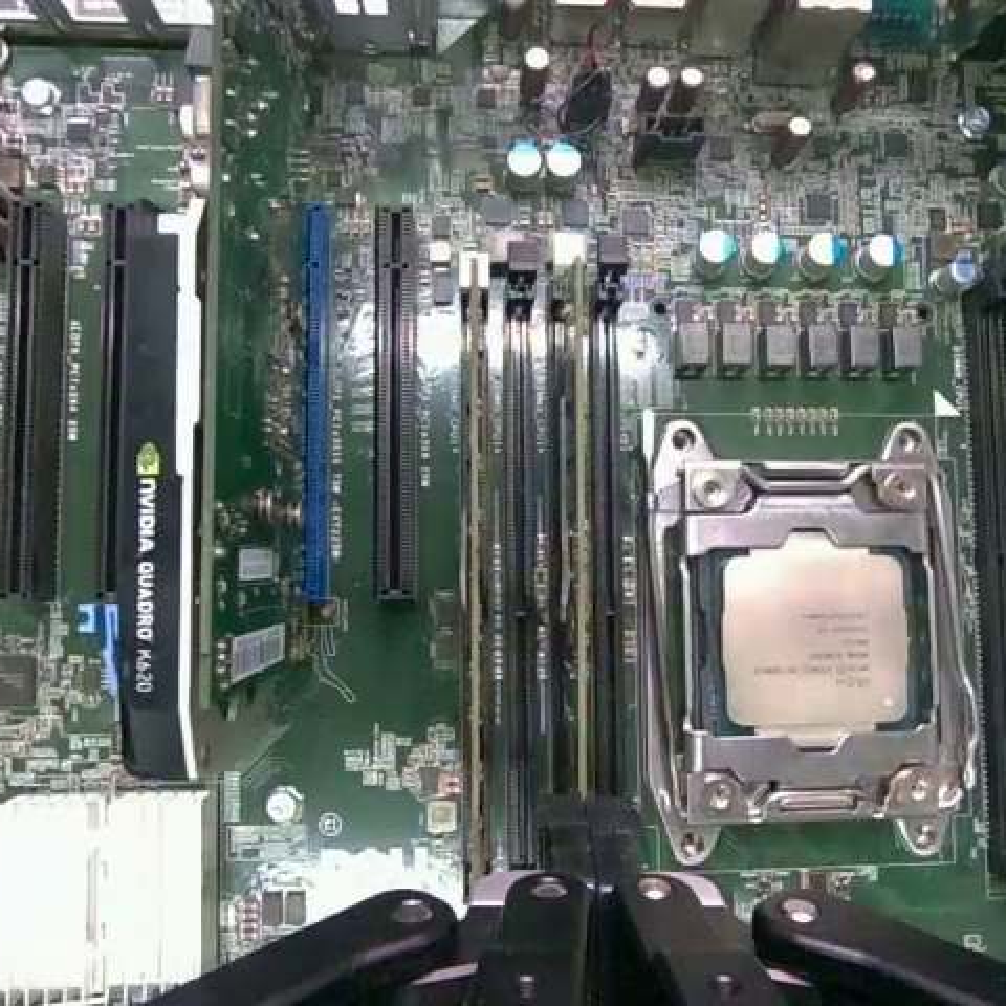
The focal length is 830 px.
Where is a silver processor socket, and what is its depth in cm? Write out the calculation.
Position in the image: (810, 631)
Endpoints: (816, 533), (816, 736)
Apparent span = 736 - 533 = 203 px
True span ≈ 4.7 cm
Distance from the camera = focal length · true span / apparent span = 830 · 4.7 / 203 = 19.2 cm
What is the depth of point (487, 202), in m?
0.20
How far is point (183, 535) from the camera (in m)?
0.12
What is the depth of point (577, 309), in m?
0.19
